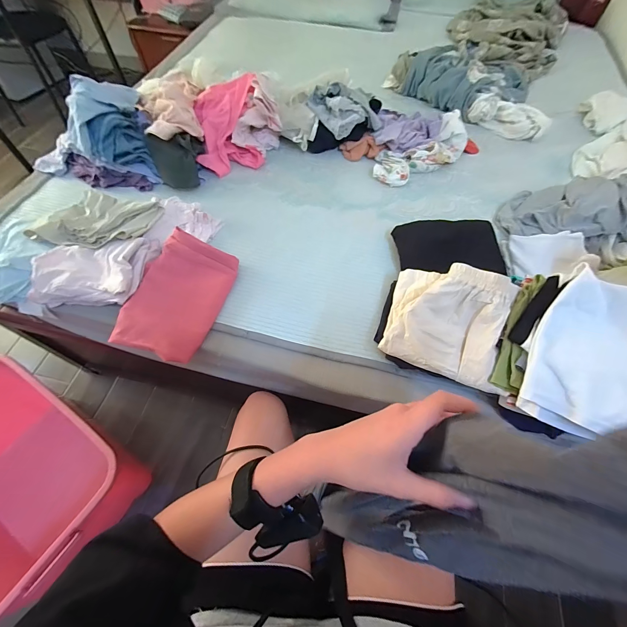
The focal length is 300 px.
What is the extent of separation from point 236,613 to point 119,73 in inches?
93.70

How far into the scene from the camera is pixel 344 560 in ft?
1.537

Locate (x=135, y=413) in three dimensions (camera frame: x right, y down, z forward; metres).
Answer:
(-0.616, 0.348, 1.045)

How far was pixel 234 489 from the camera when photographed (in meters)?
0.287

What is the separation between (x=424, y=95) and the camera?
103.5cm

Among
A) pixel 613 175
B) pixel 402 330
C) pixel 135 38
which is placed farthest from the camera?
pixel 135 38

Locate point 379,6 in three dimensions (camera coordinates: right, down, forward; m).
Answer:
(0.320, -1.492, 1.465)

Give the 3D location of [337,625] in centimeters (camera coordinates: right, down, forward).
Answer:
(3.0, 39.9, 38.5)

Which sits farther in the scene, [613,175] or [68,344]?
[68,344]

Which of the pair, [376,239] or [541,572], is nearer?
[541,572]

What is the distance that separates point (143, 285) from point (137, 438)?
2.276 ft

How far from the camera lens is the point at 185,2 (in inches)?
62.64

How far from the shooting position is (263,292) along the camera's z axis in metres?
0.653

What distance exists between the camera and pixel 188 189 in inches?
30.48

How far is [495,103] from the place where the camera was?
0.935 metres

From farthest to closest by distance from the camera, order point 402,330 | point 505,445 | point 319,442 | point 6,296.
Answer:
1. point 6,296
2. point 402,330
3. point 319,442
4. point 505,445

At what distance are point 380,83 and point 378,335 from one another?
3.502 feet

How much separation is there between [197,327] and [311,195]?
1.511 ft

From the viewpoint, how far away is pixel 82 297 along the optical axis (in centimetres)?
59.6

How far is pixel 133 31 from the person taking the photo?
5.544 ft

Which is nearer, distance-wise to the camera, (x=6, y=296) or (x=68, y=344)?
(x=6, y=296)

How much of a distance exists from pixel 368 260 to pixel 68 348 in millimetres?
1022

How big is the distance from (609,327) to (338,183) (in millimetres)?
657
